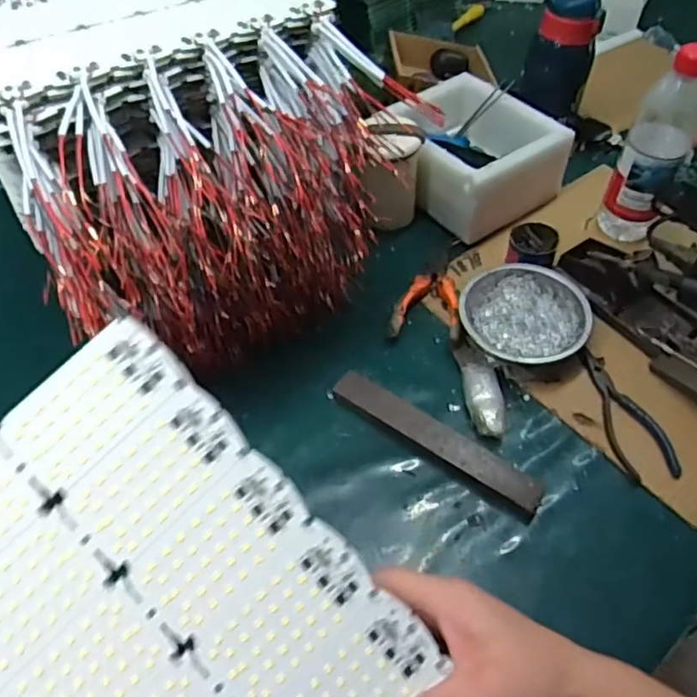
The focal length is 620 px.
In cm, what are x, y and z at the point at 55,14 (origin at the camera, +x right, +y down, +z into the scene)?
(-25.5, -29.0, 51.6)

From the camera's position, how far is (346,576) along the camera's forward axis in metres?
0.333

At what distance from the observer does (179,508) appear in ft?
1.082

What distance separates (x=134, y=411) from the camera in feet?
1.084

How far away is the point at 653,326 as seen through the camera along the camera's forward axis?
63.5cm

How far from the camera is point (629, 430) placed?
1.890 feet

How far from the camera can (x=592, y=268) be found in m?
0.650

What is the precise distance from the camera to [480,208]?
0.679 metres

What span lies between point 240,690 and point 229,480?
0.337 ft

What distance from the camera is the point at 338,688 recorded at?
32.8 centimetres

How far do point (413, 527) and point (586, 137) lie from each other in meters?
0.596

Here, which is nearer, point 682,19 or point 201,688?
point 201,688

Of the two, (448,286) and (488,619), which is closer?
(488,619)

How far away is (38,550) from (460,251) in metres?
0.546

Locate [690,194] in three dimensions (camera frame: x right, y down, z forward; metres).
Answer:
(0.329, -0.149, 0.580)

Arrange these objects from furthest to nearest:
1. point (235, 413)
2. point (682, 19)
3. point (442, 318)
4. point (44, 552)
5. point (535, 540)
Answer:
point (682, 19) > point (442, 318) > point (235, 413) > point (535, 540) > point (44, 552)

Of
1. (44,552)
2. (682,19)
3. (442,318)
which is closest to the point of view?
(44,552)

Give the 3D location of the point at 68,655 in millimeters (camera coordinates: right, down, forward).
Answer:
(-140, 152, 321)

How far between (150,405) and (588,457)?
41.0cm

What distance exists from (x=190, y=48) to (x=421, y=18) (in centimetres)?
67.6

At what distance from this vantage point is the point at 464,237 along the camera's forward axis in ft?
2.349

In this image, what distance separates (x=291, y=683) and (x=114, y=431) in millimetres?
158

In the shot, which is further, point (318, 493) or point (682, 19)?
point (682, 19)
